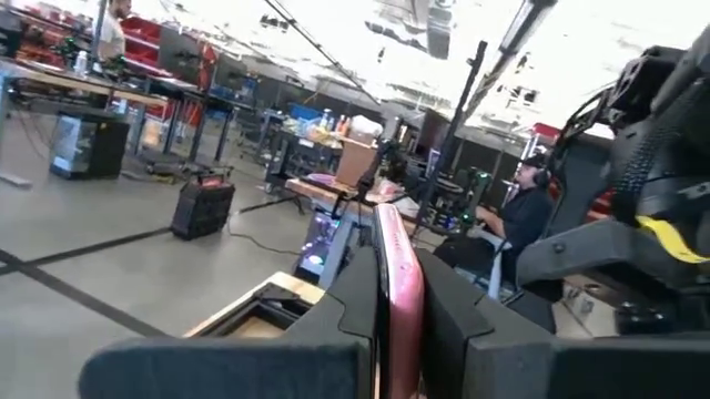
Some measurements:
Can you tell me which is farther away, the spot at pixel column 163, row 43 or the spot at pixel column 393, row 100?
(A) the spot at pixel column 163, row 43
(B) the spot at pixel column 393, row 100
(B) the spot at pixel column 393, row 100
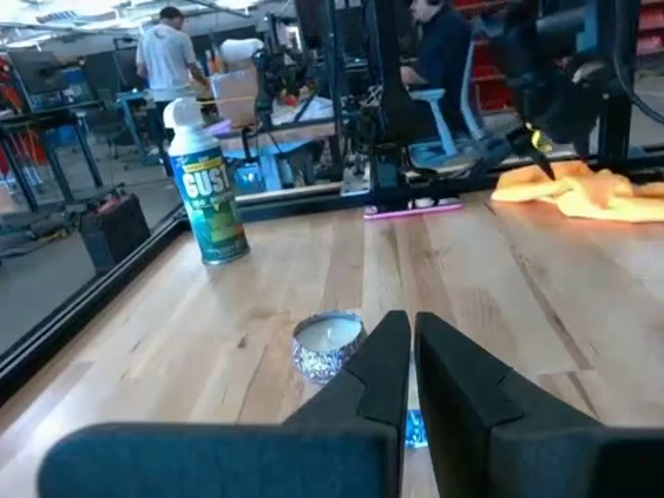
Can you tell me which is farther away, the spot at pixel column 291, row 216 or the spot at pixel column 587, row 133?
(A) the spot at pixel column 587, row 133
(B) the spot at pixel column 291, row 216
(B) the spot at pixel column 291, row 216
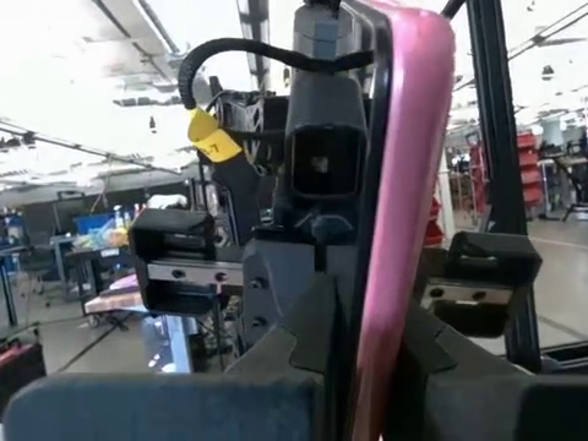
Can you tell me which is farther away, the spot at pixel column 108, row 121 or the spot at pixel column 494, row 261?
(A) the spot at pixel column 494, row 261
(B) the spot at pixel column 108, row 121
(B) the spot at pixel column 108, row 121
